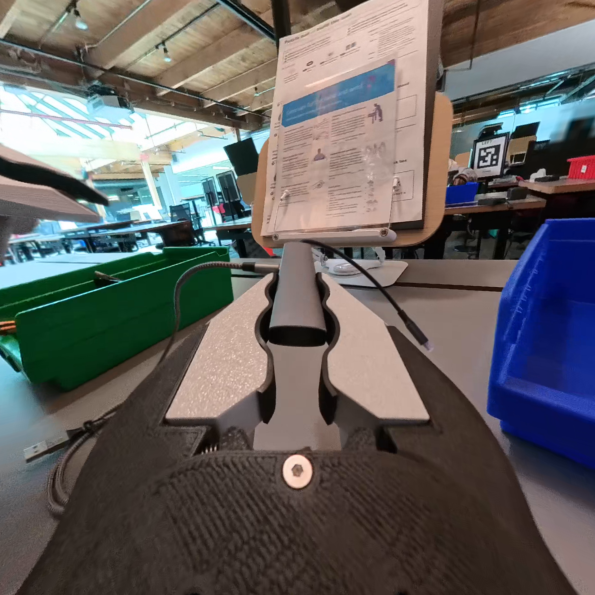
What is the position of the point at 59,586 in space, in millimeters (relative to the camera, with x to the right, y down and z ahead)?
(-36, 43, 38)

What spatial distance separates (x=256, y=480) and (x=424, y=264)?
0.573m

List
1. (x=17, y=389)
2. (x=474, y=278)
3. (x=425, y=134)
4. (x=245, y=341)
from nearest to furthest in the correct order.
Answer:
(x=245, y=341) → (x=17, y=389) → (x=425, y=134) → (x=474, y=278)

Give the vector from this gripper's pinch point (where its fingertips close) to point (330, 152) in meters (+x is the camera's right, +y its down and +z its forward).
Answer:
(0.058, -0.242, 0.288)

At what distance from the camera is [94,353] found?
296mm

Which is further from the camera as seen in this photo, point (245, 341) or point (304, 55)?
point (304, 55)

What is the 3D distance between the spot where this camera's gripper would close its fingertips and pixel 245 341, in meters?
0.075

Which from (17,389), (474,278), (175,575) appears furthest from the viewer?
(474,278)

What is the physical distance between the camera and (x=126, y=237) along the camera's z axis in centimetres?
326.5

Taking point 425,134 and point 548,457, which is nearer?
point 548,457

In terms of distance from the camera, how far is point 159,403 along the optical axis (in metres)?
0.066

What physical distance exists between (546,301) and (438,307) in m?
0.129

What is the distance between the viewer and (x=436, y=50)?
0.380 metres

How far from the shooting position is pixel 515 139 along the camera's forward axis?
377.4cm

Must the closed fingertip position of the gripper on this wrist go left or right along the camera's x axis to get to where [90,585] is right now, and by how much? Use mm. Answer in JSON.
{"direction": "left", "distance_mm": 31}

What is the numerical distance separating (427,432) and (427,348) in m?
0.233

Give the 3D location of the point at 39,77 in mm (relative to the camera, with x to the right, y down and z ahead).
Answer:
(-3921, -3346, 3794)

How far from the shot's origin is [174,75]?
485.9 centimetres

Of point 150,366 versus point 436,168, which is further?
point 436,168

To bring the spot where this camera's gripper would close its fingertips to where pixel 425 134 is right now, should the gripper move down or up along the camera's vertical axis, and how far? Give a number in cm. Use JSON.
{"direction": "up", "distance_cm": 23.0}

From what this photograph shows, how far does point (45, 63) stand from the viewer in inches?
152.12

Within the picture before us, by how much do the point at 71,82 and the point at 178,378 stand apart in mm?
6561

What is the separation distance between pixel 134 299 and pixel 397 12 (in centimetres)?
62.5

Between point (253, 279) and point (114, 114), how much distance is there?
5824mm

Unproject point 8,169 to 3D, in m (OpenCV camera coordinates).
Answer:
(-0.184, -0.082, 0.159)

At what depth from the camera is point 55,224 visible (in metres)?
4.845

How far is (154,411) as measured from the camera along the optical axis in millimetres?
64
